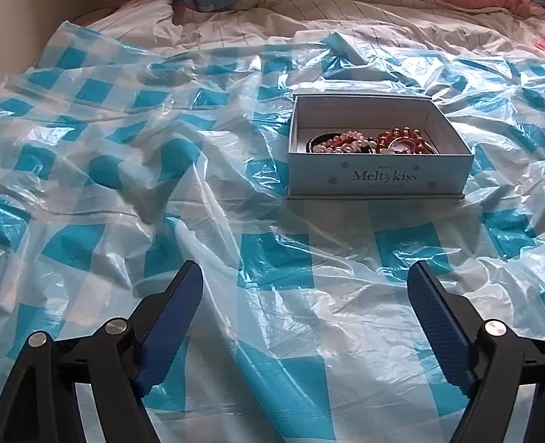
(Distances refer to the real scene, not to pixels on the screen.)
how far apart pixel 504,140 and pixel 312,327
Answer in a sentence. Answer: The segment joining pixel 504,140 and pixel 312,327 has a length of 12.8 inches.
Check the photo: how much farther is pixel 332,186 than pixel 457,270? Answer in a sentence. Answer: Measured from the camera, pixel 332,186 sits behind pixel 457,270 by 2.5 inches.
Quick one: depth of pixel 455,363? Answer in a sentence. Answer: Pixel 455,363 lies at roughly 2.7 inches from the camera.
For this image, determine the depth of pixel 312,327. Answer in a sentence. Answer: The camera sees pixel 312,327 at a depth of 7.6 inches.
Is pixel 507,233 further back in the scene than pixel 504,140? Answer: No
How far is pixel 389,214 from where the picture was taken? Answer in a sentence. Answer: From the viewpoint of this photo, pixel 389,214 is 10.3 inches away.
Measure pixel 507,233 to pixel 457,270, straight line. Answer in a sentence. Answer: The vector from pixel 507,233 to pixel 457,270 has a length of 3.2 inches.
